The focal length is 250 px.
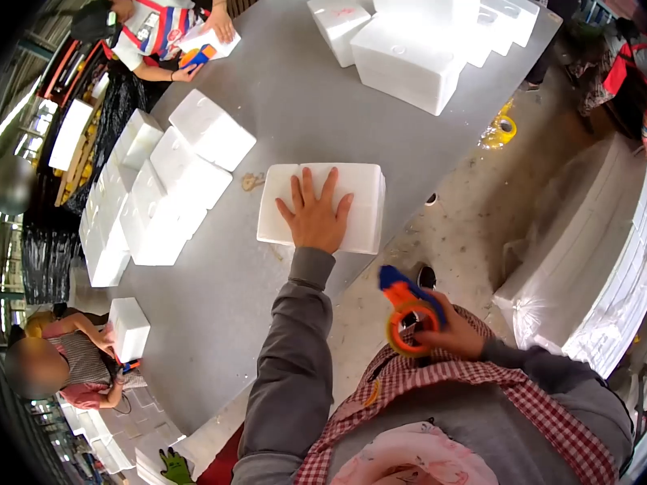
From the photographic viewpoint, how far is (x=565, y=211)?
846mm

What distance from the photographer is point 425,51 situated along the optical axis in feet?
1.354

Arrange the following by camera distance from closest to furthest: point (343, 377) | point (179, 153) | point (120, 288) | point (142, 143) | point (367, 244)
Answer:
point (367, 244)
point (179, 153)
point (142, 143)
point (120, 288)
point (343, 377)

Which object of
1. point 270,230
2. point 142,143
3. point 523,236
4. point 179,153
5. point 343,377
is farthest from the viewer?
point 343,377

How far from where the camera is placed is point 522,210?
3.238ft

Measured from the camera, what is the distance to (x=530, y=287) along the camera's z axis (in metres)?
0.819

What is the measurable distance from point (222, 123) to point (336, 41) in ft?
1.111

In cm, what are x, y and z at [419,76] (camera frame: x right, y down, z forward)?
(17.8, -32.2, 37.4)

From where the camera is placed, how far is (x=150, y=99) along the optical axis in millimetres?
1261

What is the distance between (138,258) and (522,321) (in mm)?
1470

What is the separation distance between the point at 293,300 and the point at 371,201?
196 mm

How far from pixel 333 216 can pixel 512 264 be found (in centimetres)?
109.4

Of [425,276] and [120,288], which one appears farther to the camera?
[425,276]

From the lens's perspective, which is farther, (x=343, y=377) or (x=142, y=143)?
(x=343, y=377)

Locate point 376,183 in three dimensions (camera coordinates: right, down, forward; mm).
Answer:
(88, -99, 399)

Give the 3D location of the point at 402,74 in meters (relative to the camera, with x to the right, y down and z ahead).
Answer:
(0.154, -0.343, 0.402)

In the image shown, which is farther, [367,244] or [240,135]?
[240,135]

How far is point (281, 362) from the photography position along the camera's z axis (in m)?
0.303

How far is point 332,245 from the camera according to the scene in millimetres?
389

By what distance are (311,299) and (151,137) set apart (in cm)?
84.6

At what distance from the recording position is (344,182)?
0.410 m

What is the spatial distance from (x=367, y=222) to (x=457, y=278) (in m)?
0.978

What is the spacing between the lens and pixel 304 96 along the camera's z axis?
59.7cm
